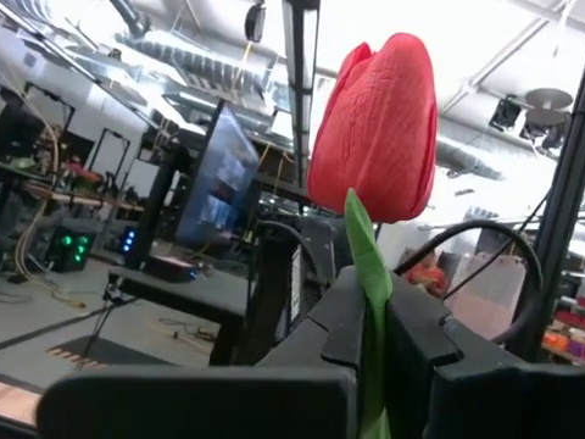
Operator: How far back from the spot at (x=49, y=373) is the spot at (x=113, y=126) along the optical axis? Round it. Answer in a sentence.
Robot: Along the depth axis, the spot at (x=113, y=126) lies beyond the spot at (x=49, y=373) by 10 ft.
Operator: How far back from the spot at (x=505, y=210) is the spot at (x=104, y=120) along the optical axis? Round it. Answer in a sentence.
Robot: Along the depth axis, the spot at (x=104, y=120) lies beyond the spot at (x=505, y=210) by 3 ft.
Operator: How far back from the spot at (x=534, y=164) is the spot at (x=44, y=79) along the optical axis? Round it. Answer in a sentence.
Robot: Along the depth axis, the spot at (x=44, y=79) lies beyond the spot at (x=534, y=164) by 3 ft.
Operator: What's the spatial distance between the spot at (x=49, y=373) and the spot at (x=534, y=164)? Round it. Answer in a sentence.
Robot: The Euclidean distance from the spot at (x=49, y=373) to the spot at (x=534, y=164) measures 15 ft.
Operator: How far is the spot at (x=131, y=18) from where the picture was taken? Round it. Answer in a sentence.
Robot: The estimated depth of the spot at (x=131, y=18) from the camera is 14 ft.
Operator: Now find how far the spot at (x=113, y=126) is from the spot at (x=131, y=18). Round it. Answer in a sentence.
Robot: In the real scene, the spot at (x=131, y=18) and the spot at (x=113, y=126) are separated by 5 ft, point to point.
